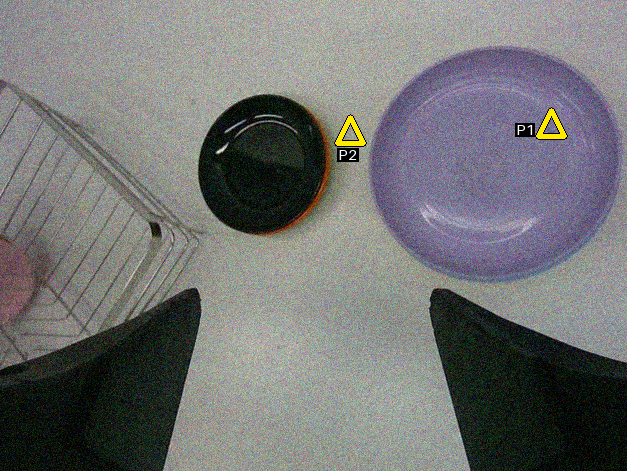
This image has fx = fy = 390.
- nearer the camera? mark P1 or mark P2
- mark P1
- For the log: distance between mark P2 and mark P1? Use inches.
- roughly 7.3 in
